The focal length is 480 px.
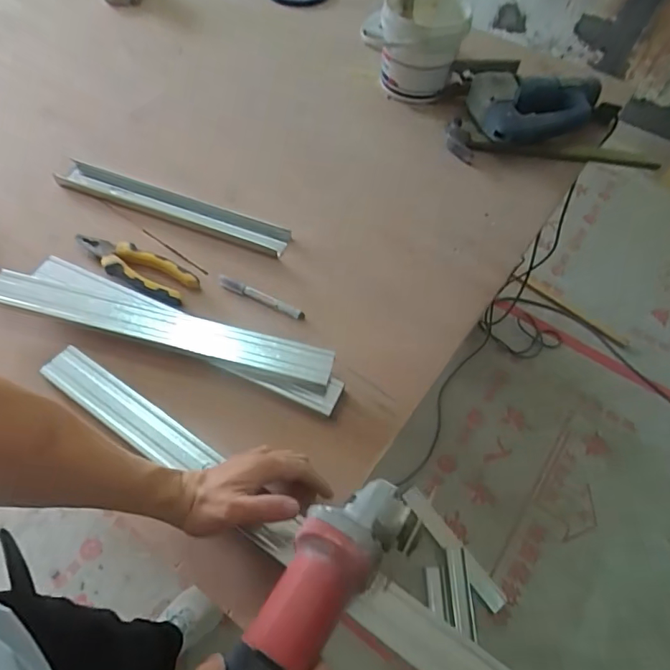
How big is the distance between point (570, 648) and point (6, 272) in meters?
1.332

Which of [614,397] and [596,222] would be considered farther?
[596,222]

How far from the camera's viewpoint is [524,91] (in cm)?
86.5

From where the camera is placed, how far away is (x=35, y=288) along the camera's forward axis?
603mm

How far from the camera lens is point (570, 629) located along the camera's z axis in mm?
1116

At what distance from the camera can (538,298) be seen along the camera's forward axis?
1.660 meters

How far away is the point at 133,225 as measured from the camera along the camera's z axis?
0.714 m

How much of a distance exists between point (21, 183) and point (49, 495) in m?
0.589

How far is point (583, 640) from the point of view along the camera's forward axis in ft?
3.617

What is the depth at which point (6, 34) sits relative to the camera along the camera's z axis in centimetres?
93.5

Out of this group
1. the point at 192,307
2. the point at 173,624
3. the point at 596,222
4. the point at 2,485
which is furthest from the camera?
the point at 596,222

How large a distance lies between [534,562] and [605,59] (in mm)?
2266

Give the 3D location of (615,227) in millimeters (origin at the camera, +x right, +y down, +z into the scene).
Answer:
(1139, -439, 1944)

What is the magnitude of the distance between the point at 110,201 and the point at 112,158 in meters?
0.162

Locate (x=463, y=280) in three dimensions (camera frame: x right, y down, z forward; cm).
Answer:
(18.2, -7.7, 67.7)

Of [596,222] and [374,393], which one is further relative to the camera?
[596,222]

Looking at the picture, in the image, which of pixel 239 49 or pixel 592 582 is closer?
pixel 239 49

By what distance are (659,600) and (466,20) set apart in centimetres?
135.1

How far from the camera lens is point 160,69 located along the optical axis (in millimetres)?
987

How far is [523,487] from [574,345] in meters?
0.548

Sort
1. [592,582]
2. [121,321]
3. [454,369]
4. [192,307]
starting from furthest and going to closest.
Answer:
[454,369] → [592,582] → [192,307] → [121,321]

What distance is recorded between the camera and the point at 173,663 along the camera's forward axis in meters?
0.987

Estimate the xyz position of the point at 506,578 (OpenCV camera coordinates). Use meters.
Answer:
(0.417, 0.593, 1.165)
